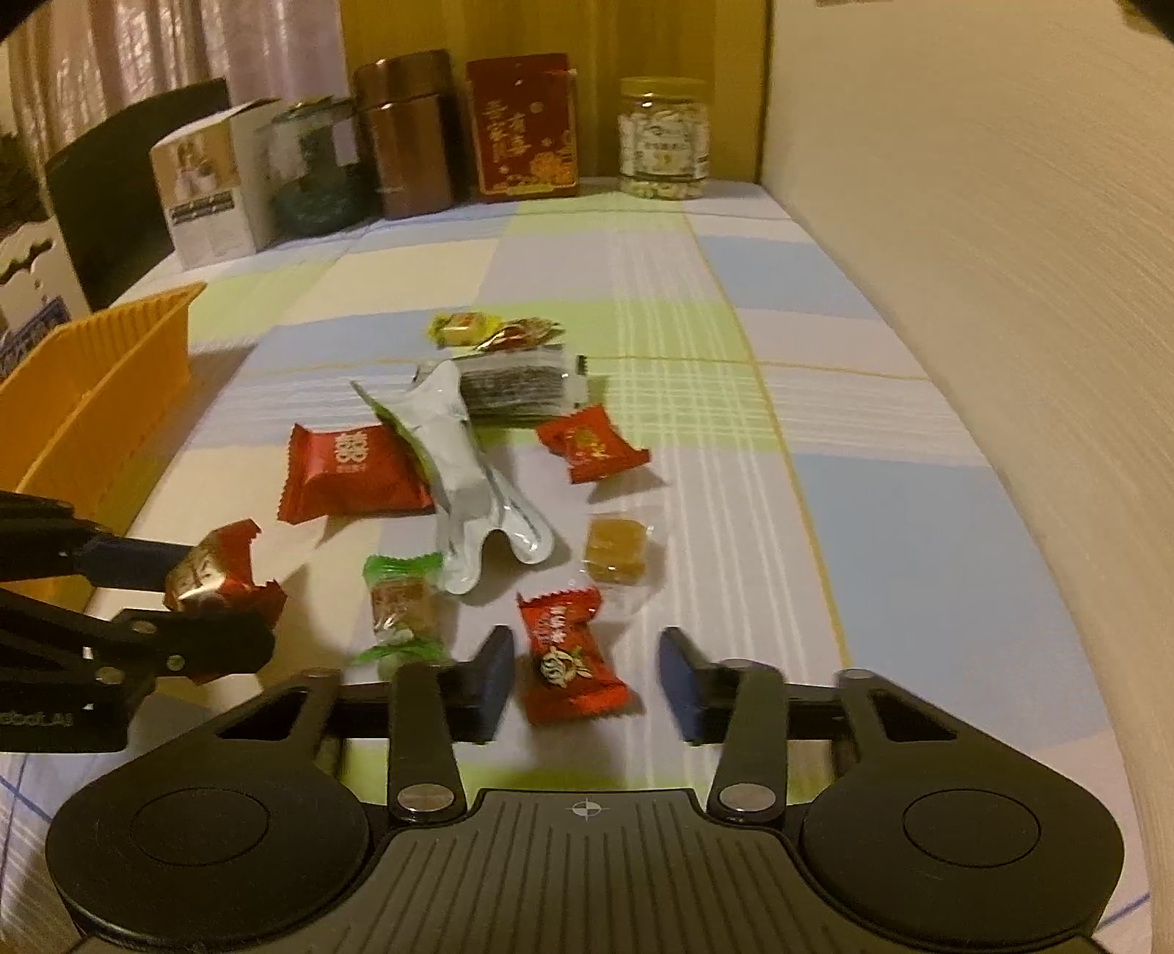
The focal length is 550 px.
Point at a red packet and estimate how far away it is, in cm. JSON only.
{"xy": [572, 684], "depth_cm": 15.8}
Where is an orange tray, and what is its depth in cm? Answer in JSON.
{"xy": [140, 372], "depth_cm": 25.5}
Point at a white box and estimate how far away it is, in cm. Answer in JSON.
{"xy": [210, 166], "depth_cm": 42.3}
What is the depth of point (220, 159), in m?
0.419
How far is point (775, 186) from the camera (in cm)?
53.8
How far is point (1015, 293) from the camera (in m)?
0.198
